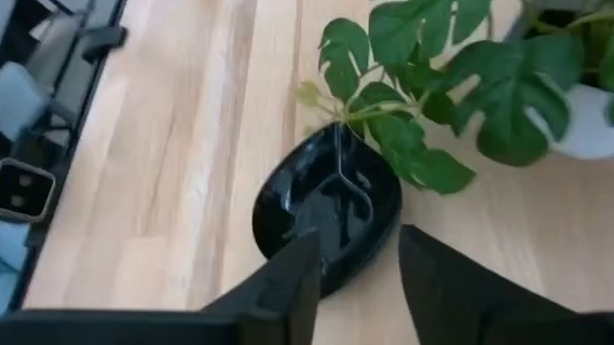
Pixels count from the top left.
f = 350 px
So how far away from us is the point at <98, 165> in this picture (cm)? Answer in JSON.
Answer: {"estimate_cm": 32.7}
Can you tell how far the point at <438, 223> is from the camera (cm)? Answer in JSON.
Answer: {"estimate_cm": 19.8}
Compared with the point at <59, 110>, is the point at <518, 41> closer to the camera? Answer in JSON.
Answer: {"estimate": true}
